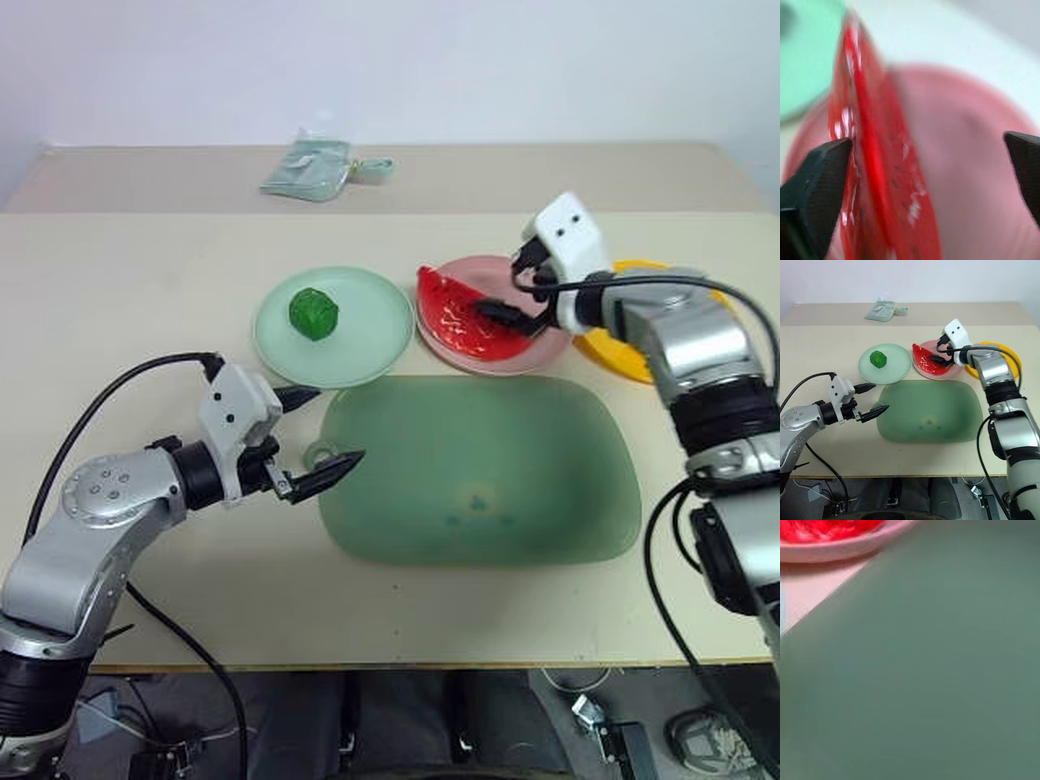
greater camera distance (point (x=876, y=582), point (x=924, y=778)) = point (x=876, y=582)
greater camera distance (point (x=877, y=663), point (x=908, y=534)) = point (x=908, y=534)
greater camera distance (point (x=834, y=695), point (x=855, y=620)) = point (x=855, y=620)
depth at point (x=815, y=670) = 19.9 cm
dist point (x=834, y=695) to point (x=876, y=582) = 8.7 cm
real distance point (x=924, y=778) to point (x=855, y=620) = 9.8 cm
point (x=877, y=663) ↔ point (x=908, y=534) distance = 11.9 cm
